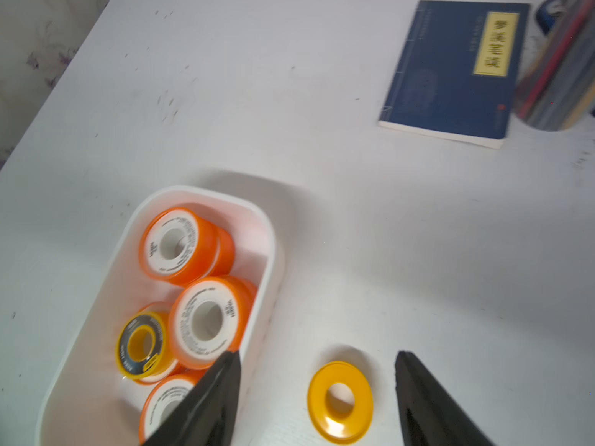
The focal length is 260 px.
What is the depth value of the spot at pixel [350, 209]?
a: 13.2 cm
b: 27.8 cm
Answer: b
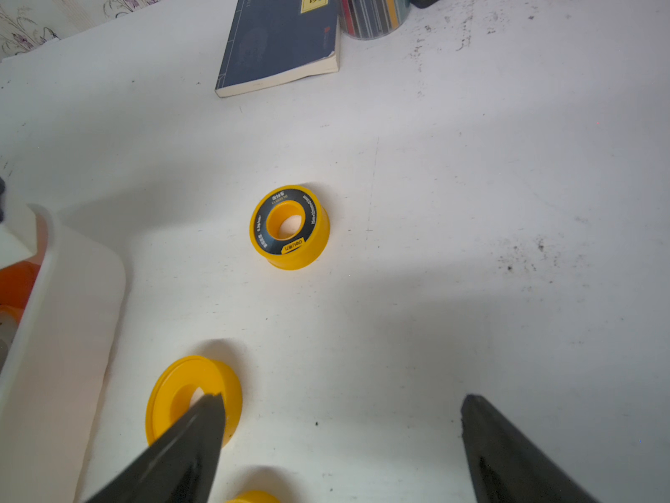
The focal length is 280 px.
What is the depth value of the spot at pixel [447, 377]?
a: 10.6 cm
b: 15.6 cm
Answer: b
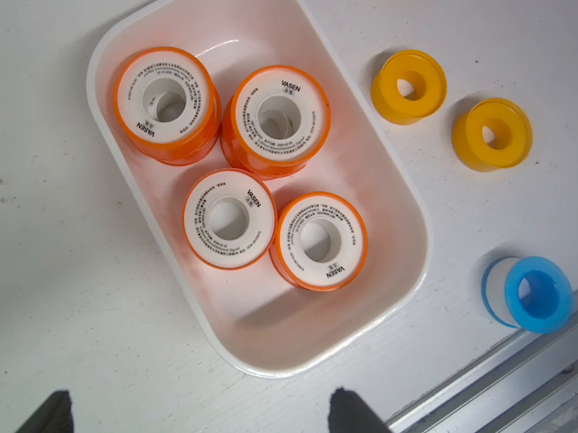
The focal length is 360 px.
What is the depth value of the spot at pixel [508, 303]?
a: 17.0 cm
b: 9.2 cm
c: 31.3 cm
Answer: c
